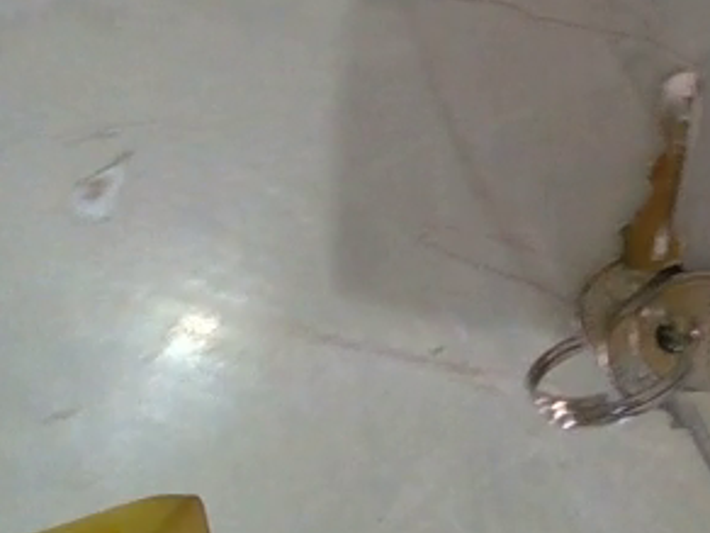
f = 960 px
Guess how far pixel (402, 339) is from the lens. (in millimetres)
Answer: 131 millimetres
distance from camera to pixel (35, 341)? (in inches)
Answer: 6 inches
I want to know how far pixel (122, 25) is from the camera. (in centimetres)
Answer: 12 centimetres
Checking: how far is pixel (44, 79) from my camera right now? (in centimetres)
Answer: 13 centimetres
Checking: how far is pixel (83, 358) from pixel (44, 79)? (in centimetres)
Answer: 4 centimetres
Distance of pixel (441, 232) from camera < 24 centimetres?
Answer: yes
